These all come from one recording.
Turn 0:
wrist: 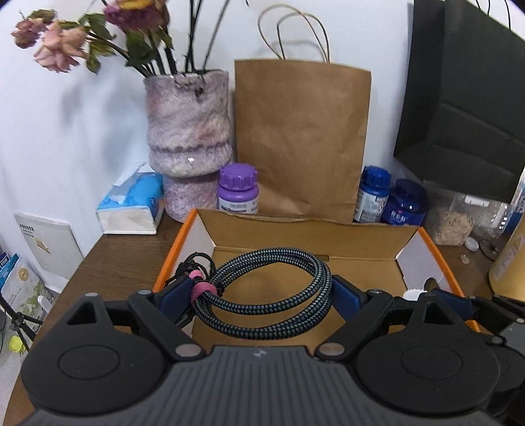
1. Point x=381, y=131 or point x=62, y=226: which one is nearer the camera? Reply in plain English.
Point x=381, y=131 is nearer the lens.
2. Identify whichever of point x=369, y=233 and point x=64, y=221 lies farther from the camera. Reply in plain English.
Point x=64, y=221 is deeper.
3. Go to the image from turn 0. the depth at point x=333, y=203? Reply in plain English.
Close to 38.2 cm.
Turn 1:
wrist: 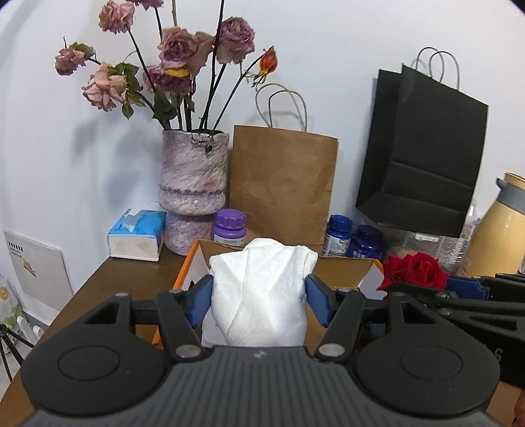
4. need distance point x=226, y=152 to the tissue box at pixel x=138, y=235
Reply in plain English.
Looks like 22.2 cm.
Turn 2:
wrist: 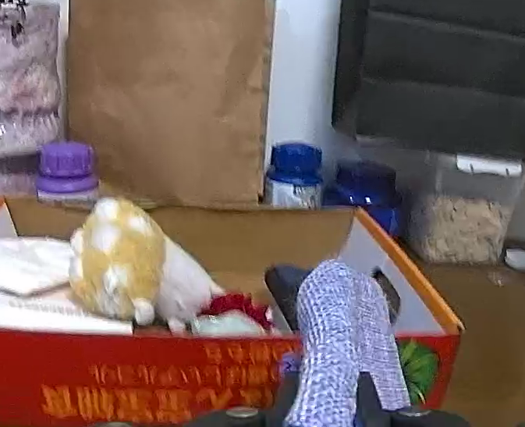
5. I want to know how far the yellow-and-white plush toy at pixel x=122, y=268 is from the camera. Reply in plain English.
I'd estimate 34.1 cm.
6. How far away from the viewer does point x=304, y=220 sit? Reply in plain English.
Roughly 52.0 cm from the viewpoint.
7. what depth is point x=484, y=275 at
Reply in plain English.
Roughly 57.9 cm.
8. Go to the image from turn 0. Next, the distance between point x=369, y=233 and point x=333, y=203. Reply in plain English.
They're about 8.6 cm apart.
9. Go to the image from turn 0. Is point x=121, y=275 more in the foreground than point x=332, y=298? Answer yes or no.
no
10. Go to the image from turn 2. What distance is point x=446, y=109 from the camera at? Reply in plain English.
Maybe 53.9 cm.
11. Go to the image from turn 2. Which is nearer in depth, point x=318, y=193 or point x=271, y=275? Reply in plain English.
That would be point x=271, y=275.
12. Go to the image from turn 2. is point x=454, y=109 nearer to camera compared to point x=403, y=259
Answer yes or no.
no
